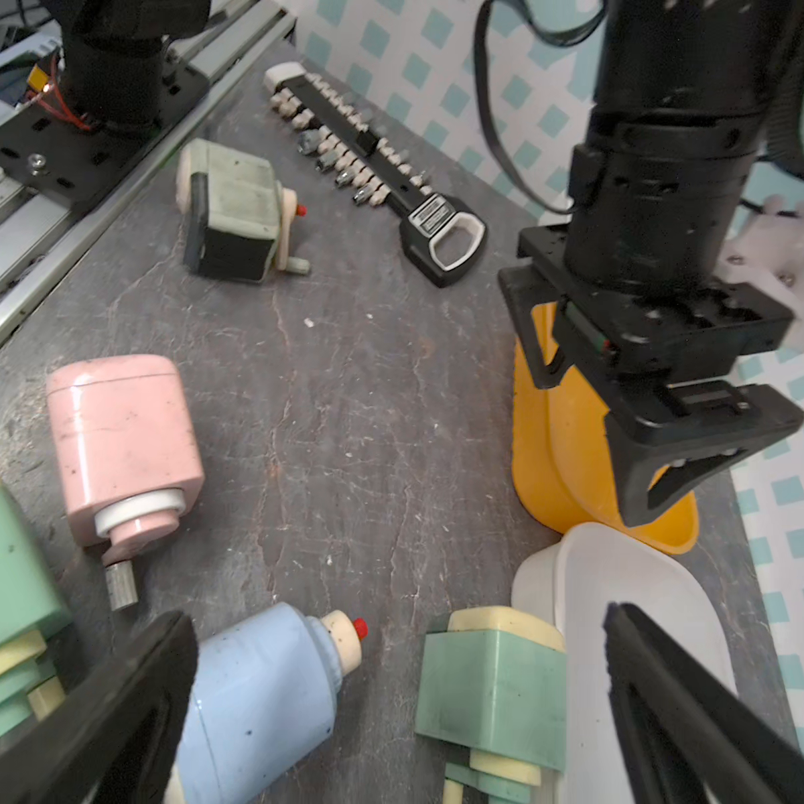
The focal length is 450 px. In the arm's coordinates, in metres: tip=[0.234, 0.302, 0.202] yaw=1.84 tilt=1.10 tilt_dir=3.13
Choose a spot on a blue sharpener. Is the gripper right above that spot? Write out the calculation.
Blue sharpener: at (264, 697)
Where the gripper would land: (266, 667)
Error right in the picture ≈ 0.000 m
Error up in the picture ≈ -0.009 m
Picture right, in the arm's axes = (cos(yaw), sin(yaw)) = (cos(1.84), sin(1.84)) = (-0.266, 0.964)
Picture up, in the arm's axes = (-sin(yaw), cos(yaw)) = (-0.964, -0.266)
Move = error right × picture right + error up × picture up = 0.000 × (-0.266, 0.964) + (-0.009) × (-0.964, -0.266) = (0.009, 0.002) m
New position = tip + move = (0.234, 0.302) + (0.009, 0.002) = (0.243, 0.304) m
Distance to move = √(0.009² + 0.002²) = 0.009 m
Lined up (within 0.02 m)? 0.009 < 0.02, so yes
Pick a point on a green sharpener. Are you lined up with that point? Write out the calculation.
Green sharpener: at (487, 690)
Where the gripper would land: (266, 667)
Error right in the picture ≈ 0.117 m
Error up in the picture ≈ -0.006 m
Picture right, in the arm's axes = (cos(yaw), sin(yaw)) = (cos(1.84), sin(1.84)) = (-0.266, 0.964)
Picture up, in the arm's axes = (-sin(yaw), cos(yaw)) = (-0.964, -0.266)
Move = error right × picture right + error up × picture up = 0.117 × (-0.266, 0.964) + (-0.006) × (-0.964, -0.266) = (-0.025, 0.114) m
New position = tip + move = (0.234, 0.302) + (-0.025, 0.114) = (0.209, 0.416) m
Distance to move = √((-0.025)² + 0.114²) = 0.117 m
Lined up (within 0.02 m)? 0.117 ≥ 0.02, so no
